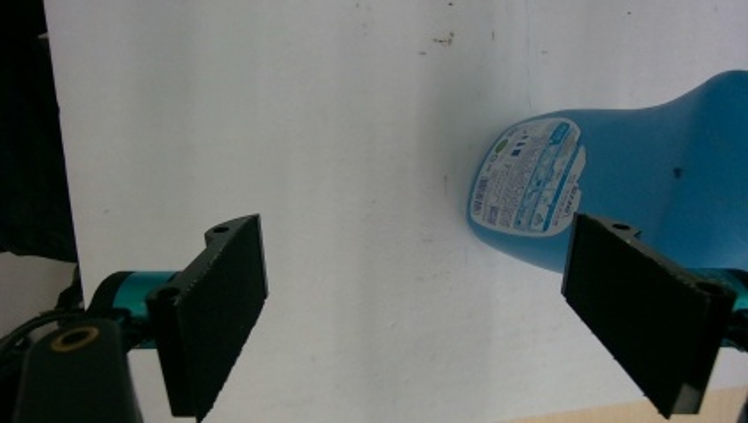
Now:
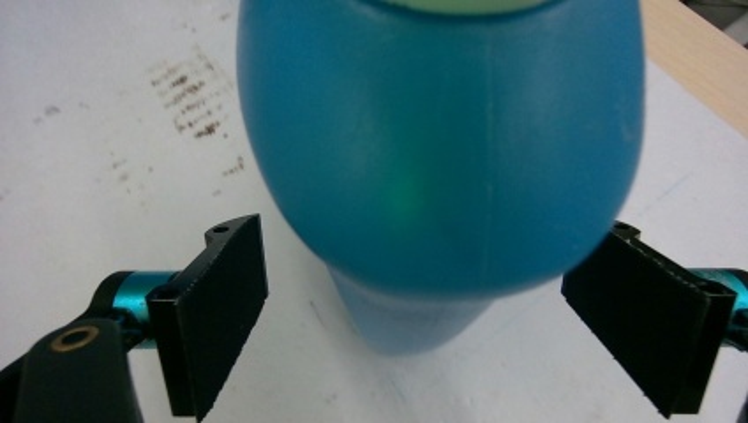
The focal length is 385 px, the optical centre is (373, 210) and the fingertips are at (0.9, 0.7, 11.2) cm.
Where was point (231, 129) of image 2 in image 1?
[457, 1]
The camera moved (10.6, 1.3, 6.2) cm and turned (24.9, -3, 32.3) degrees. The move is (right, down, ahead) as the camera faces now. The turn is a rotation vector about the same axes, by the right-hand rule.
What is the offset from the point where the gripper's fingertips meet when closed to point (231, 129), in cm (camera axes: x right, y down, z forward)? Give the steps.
Same point in image 1: (457, 1)
Lens distortion: small
Corrected for the turn = (457, 1) rotated by (-24.9, 3, -32.3) degrees = (398, 162)
Disparity in x = 398 - 231 = 167 px
Pixels from centre = 398 - 373 = 25 px
Depth = (focal length · move right - pixels from centre · move ahead) / disparity = (385 · 10.6 - 25 · 6.2) / 167 = (4081 - 155) / 167 = 3926 / 167 = 23.5 cm
Right of the camera = (x - centre x) · depth / focal length = (231 - 373) · 23.5 / 385 = -8.7 cm
Down from the camera = (y - centre y) · depth / focal length = (129 - 210) · 23.5 / 385 = -4.9 cm
From the fingertips = (right, down, depth) - fingertips = (-8.7, -4.9, 23.5) - (0.9, 0.7, 11.2) = (-9.6, -5.6, 12.3) cm
Is that point where the fingertips would close? no
